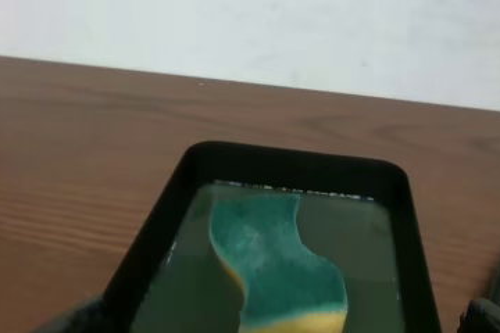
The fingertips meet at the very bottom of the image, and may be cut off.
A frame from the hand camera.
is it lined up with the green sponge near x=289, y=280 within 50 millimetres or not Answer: No.
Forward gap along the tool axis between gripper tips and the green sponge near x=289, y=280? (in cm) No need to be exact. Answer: 15 centimetres.
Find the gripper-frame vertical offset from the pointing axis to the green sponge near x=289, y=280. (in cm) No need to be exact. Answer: 12 centimetres down.
